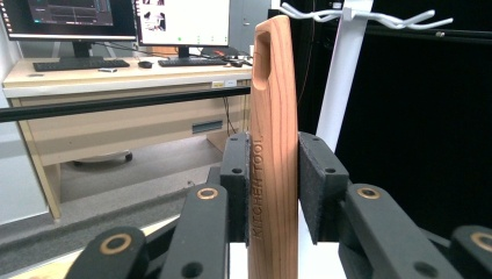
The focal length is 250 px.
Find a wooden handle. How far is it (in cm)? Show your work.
Pixel: (272, 249)
Edge pixels: (251, 147), (297, 147)
Size in pixels = 297 - 251 = 46 px
Actual size ≈ 1.7 cm
Distance from the camera = focal length * actual size / size in pixels = 250 * 1.7 / 46 = 9.2 cm
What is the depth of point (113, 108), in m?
0.965
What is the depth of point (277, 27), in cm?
9.0
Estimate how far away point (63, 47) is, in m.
1.576
